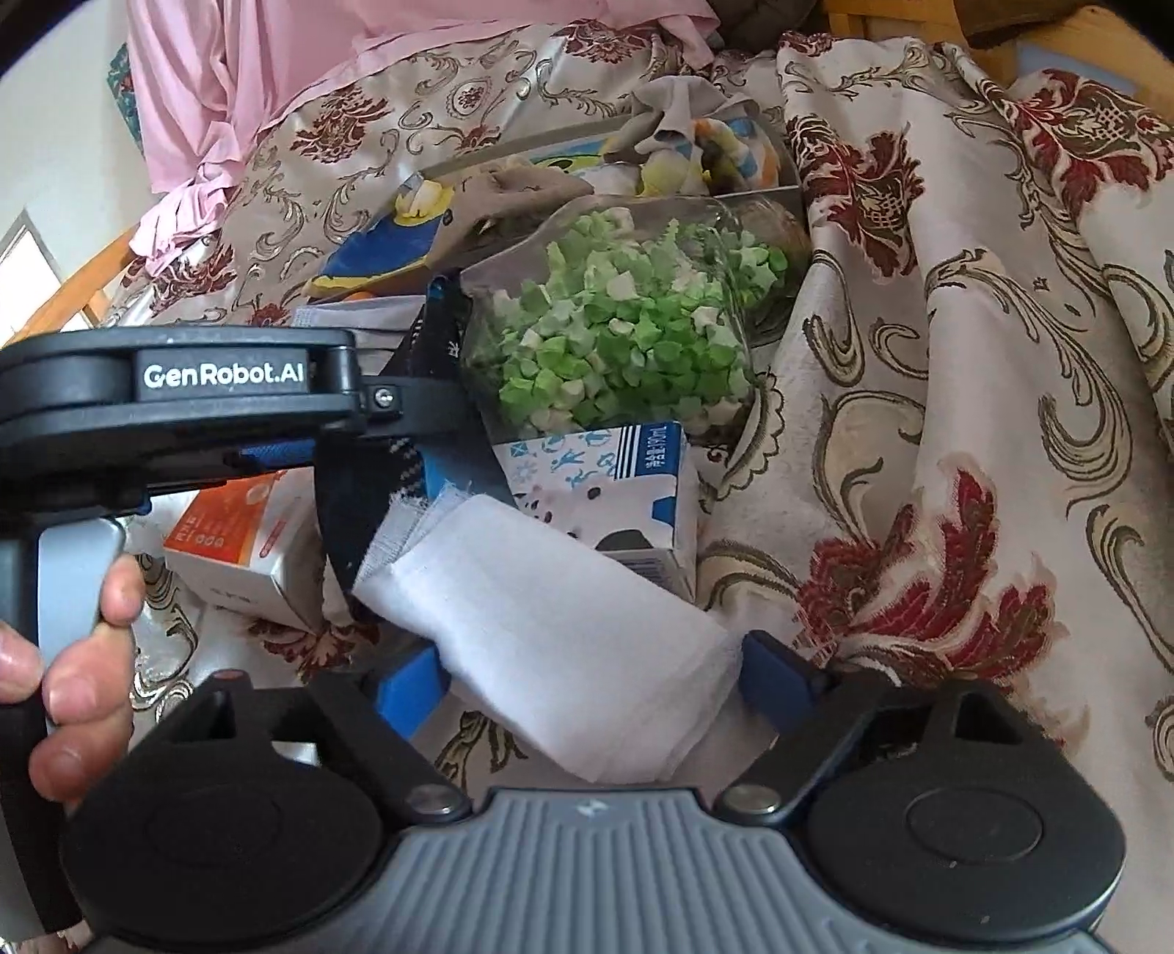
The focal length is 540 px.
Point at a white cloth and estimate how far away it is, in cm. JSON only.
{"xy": [605, 671], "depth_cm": 13.7}
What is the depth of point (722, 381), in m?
0.19
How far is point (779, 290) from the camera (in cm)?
21.0
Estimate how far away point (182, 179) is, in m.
0.73
